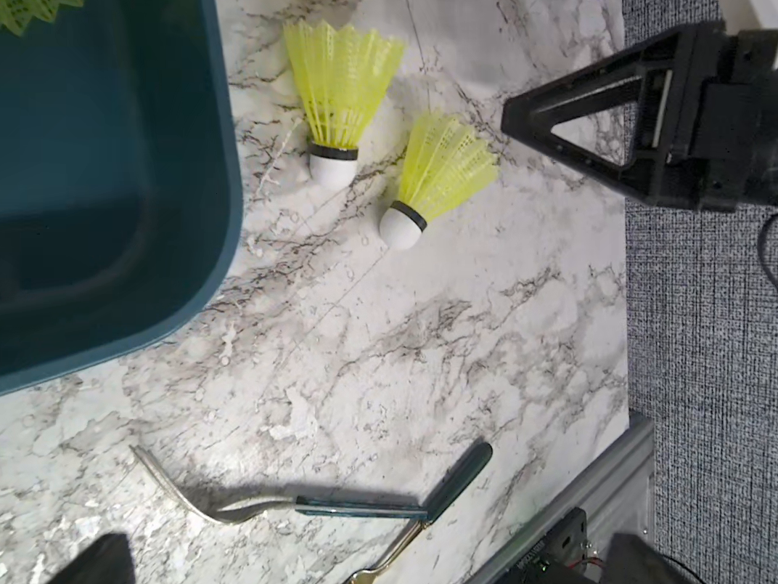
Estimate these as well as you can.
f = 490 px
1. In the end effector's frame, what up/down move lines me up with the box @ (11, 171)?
3.9 cm up
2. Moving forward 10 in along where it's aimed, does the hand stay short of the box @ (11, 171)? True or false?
false
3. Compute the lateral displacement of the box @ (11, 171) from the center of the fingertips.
13.3 cm to the left
